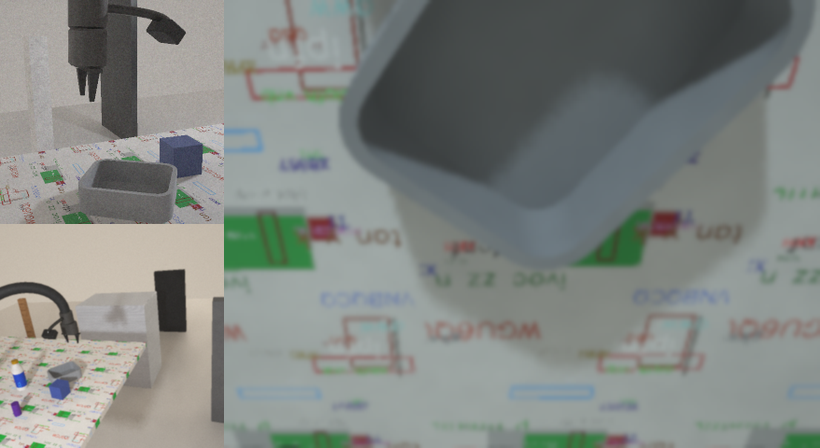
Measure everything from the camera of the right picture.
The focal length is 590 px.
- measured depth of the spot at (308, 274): 30 cm.
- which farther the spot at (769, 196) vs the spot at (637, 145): The spot at (769, 196).
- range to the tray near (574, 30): 24 cm.
